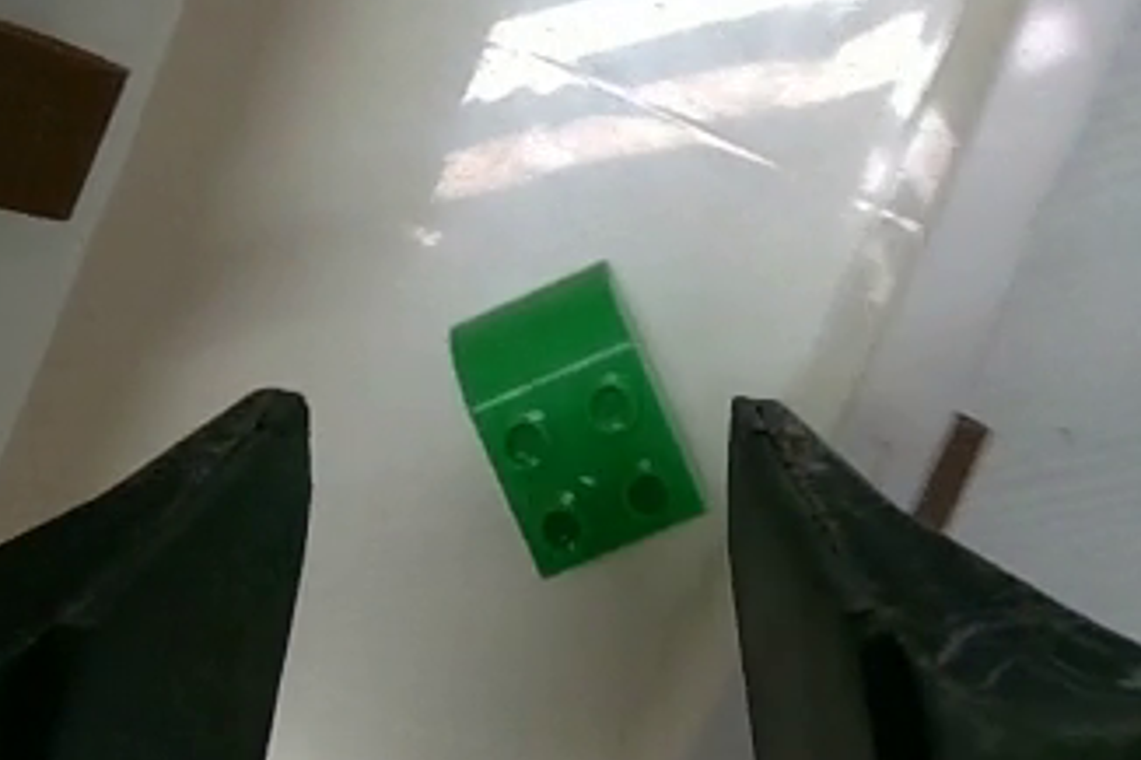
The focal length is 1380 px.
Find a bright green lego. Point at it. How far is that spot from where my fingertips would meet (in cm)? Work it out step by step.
Where the fingertips would meet: pixel (512, 427), depth: about 14.9 cm
Bright green lego: pixel (568, 408), depth: about 23.9 cm
Ahead = object depth - fingertip depth = 23.9 - 14.9 = 9.0 cm
Right of the fingertips: about 0.7 cm
Down from the fingertips: about 0.7 cm
Distance = sqrt(ahead^2 + right^2 + down^2) = sqrt(9.0^2 + 0.7^2 + 0.7^2) = 9.1 cm
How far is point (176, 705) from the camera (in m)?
0.098
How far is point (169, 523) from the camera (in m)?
0.103
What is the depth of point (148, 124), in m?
0.264
